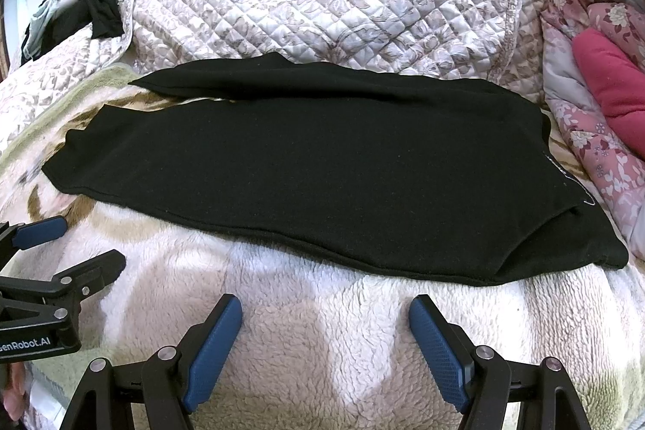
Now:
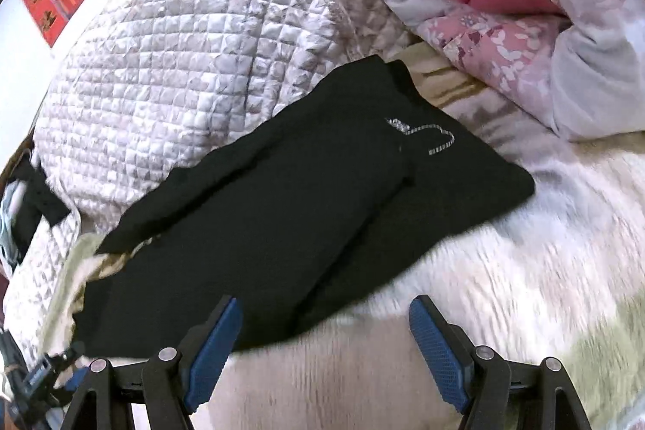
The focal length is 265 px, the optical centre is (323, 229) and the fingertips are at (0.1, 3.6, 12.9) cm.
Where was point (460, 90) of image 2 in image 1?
[575, 169]
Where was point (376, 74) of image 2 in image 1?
[536, 114]
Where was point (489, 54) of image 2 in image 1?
[611, 164]
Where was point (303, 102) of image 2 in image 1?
[472, 88]
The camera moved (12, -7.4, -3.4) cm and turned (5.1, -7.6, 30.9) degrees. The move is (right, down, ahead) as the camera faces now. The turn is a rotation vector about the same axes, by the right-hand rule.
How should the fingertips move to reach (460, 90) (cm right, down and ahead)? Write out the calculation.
Match in image 1: (575, 169)
Lens distortion: too large to triangulate
Depth by eye ≈ 22.0 cm
Right of the camera ≈ 14.2 cm
Down from the camera ≈ -14.5 cm
From the fingertips = (right, down, depth) − fingertips = (14.2, -14.5, 22.0) − (0.1, 3.6, 12.9) = (14.1, -18.1, 9.1) cm
Between the fingers? no
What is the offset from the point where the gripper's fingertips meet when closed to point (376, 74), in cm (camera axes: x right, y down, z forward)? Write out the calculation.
Match in image 1: (536, 114)
Lens distortion: too large to triangulate
Depth by eye ≈ 23.3 cm
Right of the camera ≈ 5.4 cm
Down from the camera ≈ -15.9 cm
From the fingertips = (right, down, depth) − fingertips = (5.4, -15.9, 23.3) − (0.1, 3.6, 12.9) = (5.3, -19.5, 10.4) cm
Between the fingers? no
